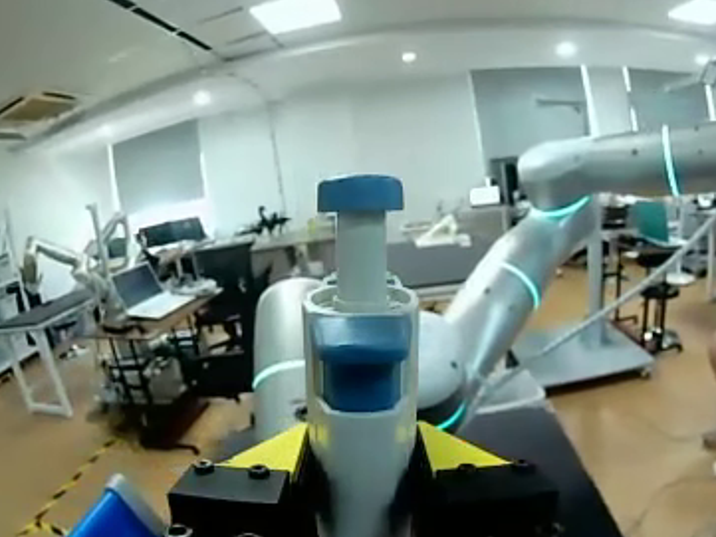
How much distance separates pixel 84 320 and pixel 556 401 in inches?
177.44

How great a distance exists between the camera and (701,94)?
444.0cm

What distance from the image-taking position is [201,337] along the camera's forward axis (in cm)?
283.5

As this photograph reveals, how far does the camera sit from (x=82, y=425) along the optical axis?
2.313 m

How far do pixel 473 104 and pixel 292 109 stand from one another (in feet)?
7.609

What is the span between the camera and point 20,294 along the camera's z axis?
12.041ft

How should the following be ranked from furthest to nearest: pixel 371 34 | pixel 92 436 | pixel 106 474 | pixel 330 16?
pixel 371 34 > pixel 330 16 > pixel 92 436 > pixel 106 474

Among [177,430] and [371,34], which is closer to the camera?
[177,430]

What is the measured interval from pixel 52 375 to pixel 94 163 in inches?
162.86

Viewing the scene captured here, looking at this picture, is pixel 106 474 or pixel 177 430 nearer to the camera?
pixel 106 474

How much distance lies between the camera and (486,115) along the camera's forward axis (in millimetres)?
5032

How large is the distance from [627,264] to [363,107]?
12.048 feet

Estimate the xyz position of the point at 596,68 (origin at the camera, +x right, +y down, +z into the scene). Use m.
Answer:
(3.335, -2.817, 4.749)

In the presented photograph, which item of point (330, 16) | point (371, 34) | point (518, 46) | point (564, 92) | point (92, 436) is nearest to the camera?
point (92, 436)

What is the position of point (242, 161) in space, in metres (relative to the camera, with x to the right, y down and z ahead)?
(-1.520, -1.417, 5.315)

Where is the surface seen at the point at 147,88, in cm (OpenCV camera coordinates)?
(-211.7, -182.0, 358.9)

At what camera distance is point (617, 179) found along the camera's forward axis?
500 millimetres

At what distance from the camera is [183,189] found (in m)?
5.424

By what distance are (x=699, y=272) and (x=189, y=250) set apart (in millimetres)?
5993

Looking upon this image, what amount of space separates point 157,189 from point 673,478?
625.4 centimetres

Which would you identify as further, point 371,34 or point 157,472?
point 371,34

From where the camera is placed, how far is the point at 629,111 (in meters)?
4.808

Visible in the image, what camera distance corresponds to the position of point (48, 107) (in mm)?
3077
